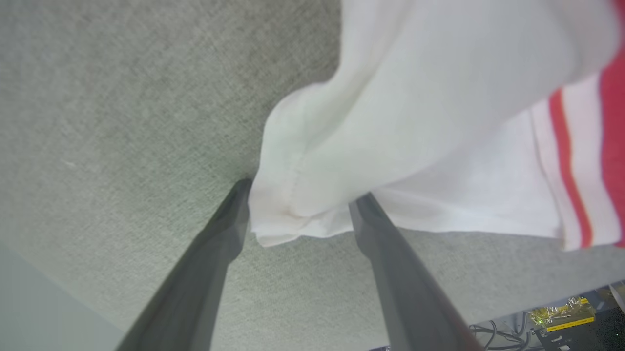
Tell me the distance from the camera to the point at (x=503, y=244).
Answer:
That's 11.0cm.
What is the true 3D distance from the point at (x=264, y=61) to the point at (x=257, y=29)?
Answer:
They're about 0.8cm apart.
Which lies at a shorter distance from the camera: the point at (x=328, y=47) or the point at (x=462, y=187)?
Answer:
The point at (x=328, y=47), I think.
